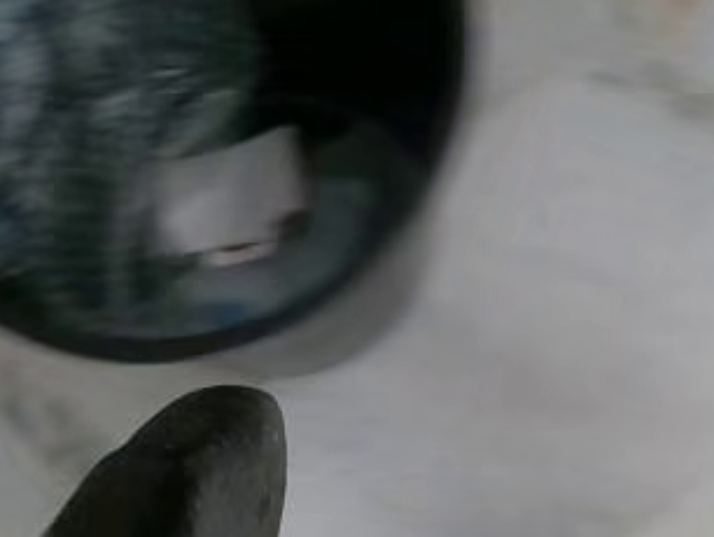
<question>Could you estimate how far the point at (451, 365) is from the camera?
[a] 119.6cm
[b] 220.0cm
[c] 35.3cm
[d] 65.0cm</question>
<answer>d</answer>
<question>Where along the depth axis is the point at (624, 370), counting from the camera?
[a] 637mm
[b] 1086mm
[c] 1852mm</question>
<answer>a</answer>
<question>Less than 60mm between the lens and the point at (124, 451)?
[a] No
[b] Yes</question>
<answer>a</answer>
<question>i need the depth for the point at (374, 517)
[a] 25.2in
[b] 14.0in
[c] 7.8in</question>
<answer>a</answer>
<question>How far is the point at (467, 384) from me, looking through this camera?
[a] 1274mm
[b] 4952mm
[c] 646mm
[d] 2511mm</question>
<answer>c</answer>
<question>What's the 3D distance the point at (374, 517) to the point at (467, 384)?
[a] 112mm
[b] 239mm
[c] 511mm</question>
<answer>a</answer>
